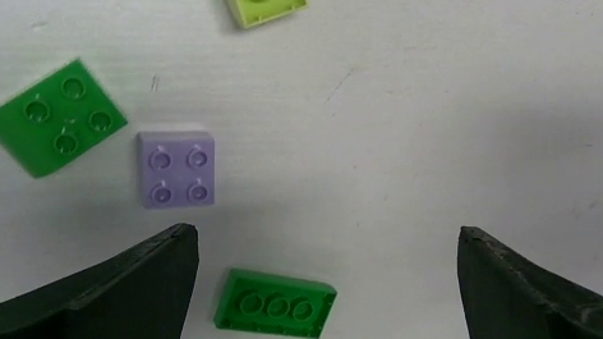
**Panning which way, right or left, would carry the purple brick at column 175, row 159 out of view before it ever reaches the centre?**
right

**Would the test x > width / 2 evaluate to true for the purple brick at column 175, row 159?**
no

